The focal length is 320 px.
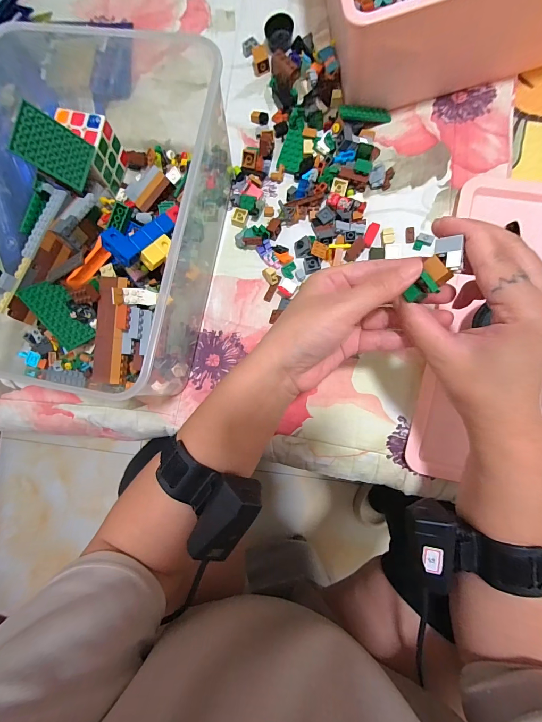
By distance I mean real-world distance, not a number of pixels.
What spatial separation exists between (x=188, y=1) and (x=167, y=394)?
0.488 m

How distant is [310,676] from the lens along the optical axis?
20.8 centimetres

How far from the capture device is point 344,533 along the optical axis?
29.36 inches

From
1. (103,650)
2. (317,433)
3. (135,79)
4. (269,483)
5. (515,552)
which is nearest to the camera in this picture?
(103,650)

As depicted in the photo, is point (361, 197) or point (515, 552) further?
point (361, 197)

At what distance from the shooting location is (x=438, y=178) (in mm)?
365

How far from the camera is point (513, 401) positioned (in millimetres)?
207

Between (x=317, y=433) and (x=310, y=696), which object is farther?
(x=317, y=433)

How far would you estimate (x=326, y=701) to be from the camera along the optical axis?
19.5cm

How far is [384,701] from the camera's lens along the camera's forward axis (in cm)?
19.7

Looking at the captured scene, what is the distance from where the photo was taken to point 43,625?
176 mm

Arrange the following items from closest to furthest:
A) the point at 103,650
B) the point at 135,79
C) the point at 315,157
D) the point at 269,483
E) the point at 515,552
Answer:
the point at 103,650 → the point at 515,552 → the point at 315,157 → the point at 135,79 → the point at 269,483

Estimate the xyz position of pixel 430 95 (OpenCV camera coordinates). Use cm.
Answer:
(17.1, -28.4, 38.0)

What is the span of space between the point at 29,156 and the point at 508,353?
0.438 meters

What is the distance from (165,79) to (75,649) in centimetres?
58.3

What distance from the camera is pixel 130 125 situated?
15.95 inches

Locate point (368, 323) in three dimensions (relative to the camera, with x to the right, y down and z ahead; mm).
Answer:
(79, -28, 268)

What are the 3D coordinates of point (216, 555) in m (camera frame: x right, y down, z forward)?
(-0.042, 0.149, 0.225)

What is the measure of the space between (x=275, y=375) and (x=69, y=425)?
292 mm

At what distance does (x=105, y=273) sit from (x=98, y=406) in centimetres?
15.0

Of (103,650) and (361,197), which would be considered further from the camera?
(361,197)

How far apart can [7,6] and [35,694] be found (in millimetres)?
660

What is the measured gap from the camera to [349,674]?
212 millimetres
